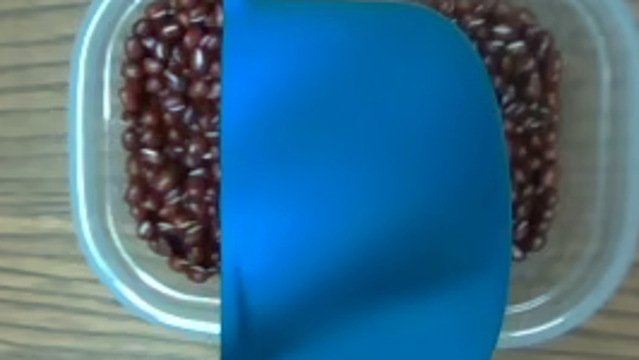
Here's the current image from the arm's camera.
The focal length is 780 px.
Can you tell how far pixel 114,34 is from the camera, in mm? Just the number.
221
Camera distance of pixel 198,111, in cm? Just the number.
23.8
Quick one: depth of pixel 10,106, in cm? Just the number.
29.3
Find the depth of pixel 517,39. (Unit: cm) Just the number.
24.9
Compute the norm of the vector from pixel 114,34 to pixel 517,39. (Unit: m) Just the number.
0.125
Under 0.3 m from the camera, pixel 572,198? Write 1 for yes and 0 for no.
1
